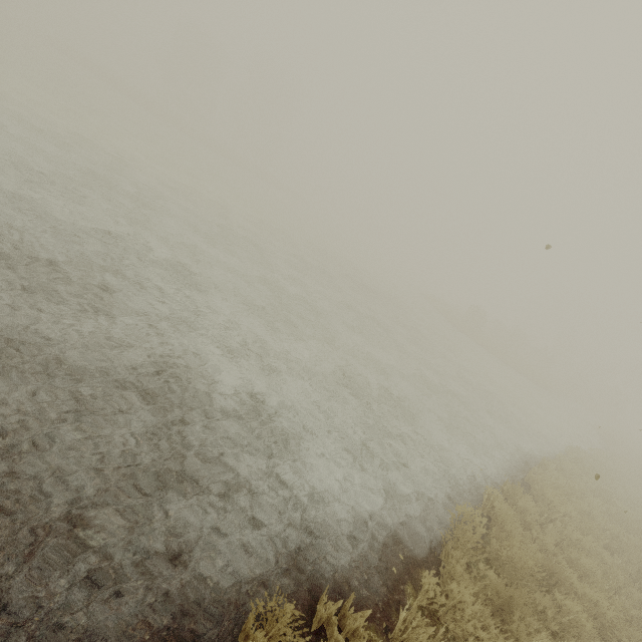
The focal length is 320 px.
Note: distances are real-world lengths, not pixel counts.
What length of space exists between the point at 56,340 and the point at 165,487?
9.22ft

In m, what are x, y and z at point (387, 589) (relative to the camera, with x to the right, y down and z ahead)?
(0.91, 3.64, 4.36)

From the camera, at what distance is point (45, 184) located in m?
8.72

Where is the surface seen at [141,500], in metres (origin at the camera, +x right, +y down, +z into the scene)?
(-2.04, 2.04, 3.66)

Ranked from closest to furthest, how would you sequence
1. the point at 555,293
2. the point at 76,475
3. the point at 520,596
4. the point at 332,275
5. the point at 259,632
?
the point at 259,632, the point at 76,475, the point at 520,596, the point at 332,275, the point at 555,293

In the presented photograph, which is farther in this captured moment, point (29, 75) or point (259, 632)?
point (29, 75)

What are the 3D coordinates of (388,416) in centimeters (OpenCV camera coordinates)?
(185, 261, 875)

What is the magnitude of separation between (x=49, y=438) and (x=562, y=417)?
3014 centimetres

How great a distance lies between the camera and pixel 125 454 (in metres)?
3.97

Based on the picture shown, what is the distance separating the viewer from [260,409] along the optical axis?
6.07 m

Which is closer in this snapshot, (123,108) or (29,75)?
(29,75)

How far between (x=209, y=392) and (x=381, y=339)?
32.6 feet

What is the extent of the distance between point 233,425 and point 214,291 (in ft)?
15.8

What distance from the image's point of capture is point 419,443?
333 inches

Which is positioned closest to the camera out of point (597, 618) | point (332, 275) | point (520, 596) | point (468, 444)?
point (520, 596)

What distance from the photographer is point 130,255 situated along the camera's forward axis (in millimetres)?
8125

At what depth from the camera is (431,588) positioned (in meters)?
4.50

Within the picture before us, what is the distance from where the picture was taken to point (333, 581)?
13.3ft

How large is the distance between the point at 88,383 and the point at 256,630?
3651 mm

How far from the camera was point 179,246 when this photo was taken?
10352 mm

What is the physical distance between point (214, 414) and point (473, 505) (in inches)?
244
